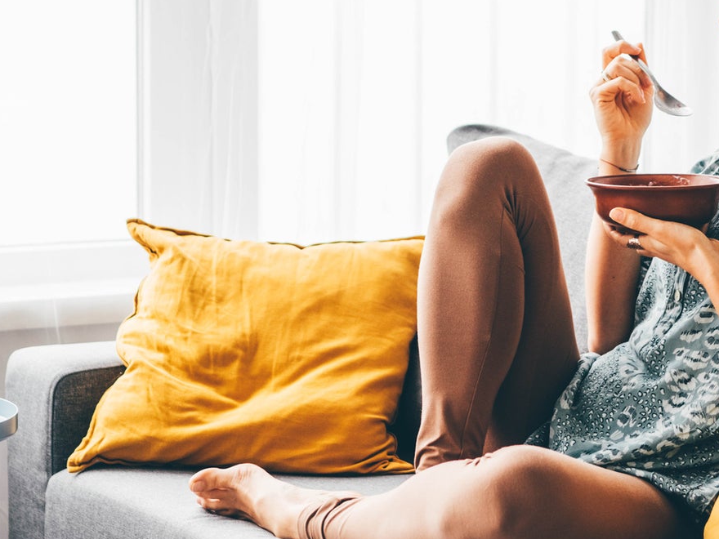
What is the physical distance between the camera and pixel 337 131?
9.80ft

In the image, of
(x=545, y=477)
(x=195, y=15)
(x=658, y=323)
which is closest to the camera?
(x=545, y=477)

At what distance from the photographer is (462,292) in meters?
2.15

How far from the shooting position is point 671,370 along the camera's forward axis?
208cm

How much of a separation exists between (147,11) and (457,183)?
0.98m

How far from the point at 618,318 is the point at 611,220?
277 millimetres

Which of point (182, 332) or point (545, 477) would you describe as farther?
point (182, 332)

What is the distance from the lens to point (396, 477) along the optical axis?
7.79ft

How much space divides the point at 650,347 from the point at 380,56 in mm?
1068

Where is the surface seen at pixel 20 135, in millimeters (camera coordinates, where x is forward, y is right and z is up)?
(2844, -556, 221)

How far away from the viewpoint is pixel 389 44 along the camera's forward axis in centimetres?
305

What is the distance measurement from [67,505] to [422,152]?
3.39 ft

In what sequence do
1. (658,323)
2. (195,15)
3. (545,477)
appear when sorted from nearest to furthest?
(545,477) → (658,323) → (195,15)

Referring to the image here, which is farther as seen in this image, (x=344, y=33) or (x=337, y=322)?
(x=344, y=33)

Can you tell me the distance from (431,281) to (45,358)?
64 centimetres

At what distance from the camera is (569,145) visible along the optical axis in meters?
3.21

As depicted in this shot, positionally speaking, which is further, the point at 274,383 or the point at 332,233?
the point at 332,233

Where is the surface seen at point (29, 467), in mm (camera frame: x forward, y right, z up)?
(2467, -474, -284)

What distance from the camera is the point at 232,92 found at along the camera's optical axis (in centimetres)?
292

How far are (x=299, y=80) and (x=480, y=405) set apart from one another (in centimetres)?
98

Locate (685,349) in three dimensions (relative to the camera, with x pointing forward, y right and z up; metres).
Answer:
(2.08, 0.39, -0.10)

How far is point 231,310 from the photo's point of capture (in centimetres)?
248

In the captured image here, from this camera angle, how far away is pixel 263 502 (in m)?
2.11
